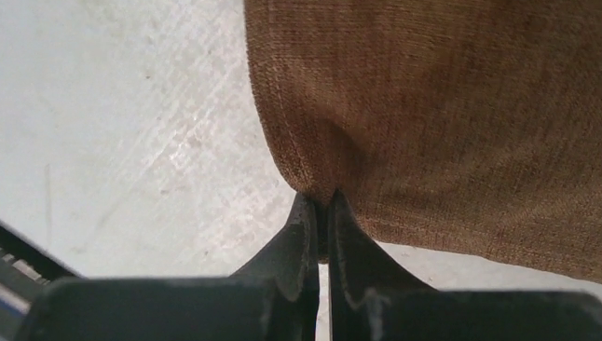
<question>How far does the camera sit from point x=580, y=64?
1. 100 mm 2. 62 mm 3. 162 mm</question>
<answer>1</answer>
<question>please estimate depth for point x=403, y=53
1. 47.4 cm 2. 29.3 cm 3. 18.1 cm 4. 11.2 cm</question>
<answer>4</answer>
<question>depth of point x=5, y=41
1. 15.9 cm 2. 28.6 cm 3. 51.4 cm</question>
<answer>1</answer>
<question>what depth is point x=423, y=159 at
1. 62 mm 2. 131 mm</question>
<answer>2</answer>
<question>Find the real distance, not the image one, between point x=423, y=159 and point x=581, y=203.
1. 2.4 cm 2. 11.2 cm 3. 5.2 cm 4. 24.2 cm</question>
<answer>3</answer>
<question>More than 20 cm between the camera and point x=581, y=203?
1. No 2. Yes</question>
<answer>1</answer>
